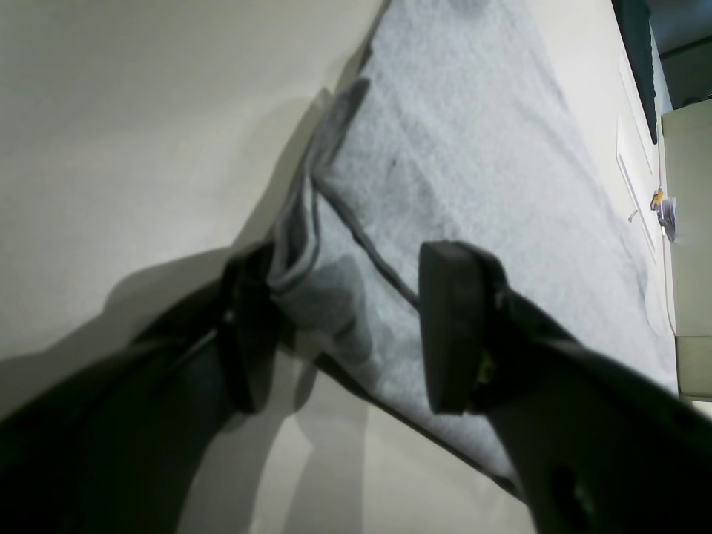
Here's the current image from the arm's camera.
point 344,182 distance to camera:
14.7 cm
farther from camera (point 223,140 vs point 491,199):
point 491,199
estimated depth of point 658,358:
52.7 cm
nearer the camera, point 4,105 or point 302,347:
point 4,105
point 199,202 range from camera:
11.1 cm
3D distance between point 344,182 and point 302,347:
6.0 cm
